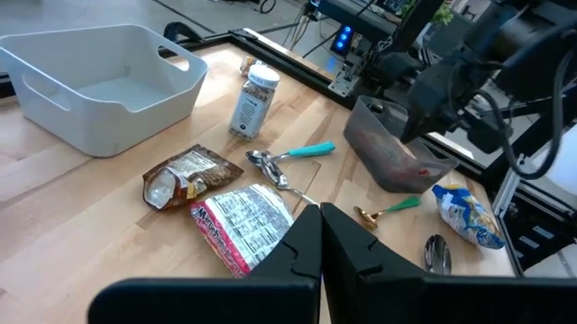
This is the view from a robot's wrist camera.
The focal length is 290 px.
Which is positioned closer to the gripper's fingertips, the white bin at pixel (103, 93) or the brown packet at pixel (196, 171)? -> the brown packet
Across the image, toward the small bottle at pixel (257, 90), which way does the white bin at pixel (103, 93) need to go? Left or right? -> right
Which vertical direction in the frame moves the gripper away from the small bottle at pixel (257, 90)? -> down
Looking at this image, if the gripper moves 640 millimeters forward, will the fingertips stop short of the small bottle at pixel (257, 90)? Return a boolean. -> false
